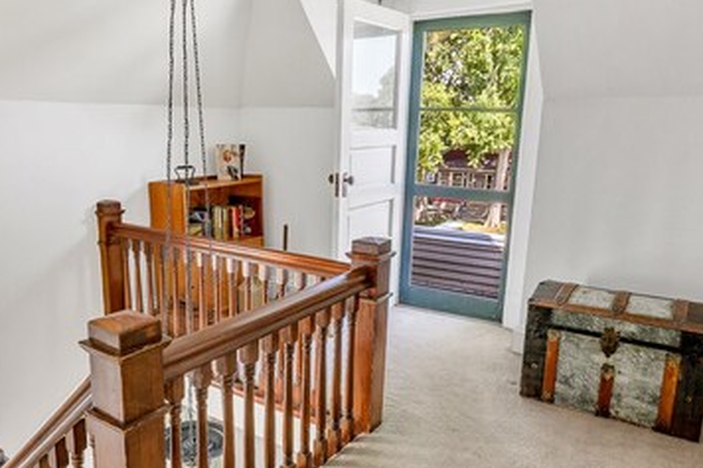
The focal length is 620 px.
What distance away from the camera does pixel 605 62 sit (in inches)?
121

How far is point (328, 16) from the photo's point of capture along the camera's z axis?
3.71 metres

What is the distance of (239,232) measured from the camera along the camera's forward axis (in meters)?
4.20

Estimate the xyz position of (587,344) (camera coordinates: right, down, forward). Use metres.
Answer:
(1.02, 0.49, 2.82)

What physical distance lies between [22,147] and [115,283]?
927 millimetres

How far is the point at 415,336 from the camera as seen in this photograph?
3.94m

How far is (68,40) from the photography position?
2936 mm

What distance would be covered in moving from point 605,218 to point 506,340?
978 mm

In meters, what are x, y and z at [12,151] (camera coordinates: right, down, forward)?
(-1.75, -0.43, 3.04)

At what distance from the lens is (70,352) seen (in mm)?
3438

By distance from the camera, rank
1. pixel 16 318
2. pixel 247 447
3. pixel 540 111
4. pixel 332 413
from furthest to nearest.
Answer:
1. pixel 540 111
2. pixel 16 318
3. pixel 332 413
4. pixel 247 447

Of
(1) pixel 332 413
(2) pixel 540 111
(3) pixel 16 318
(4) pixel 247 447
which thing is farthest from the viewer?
(2) pixel 540 111

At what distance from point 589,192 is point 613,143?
0.88 ft

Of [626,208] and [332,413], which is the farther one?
[626,208]

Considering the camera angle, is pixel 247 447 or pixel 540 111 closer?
pixel 247 447

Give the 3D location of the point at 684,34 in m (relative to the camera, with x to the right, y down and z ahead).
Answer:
(1.40, -0.85, 2.85)

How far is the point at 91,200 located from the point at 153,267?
554 millimetres

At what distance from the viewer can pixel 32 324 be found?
10.5ft

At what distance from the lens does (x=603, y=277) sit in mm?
3386

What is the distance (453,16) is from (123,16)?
2099mm

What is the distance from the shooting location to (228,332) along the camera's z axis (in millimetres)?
1739

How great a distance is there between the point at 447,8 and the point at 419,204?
1.31 metres

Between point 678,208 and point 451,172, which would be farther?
point 451,172
